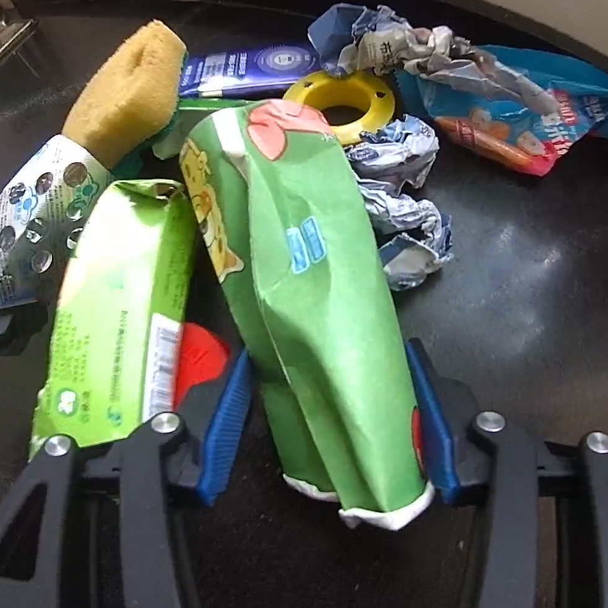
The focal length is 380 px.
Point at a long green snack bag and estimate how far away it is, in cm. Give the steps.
Pixel: (270, 180)
Edges: (244, 341), (389, 292)
Size in the image = sqrt((389 - 244)^2 + (341 - 292)^2) = 153 px
Real size ≈ 4.5 cm
Distance = focal length * real size / size in the image = 380 * 4.5 / 153 = 11.2 cm
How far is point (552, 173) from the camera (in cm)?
16.6
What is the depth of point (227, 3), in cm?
26.5
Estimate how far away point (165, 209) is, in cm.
13.7
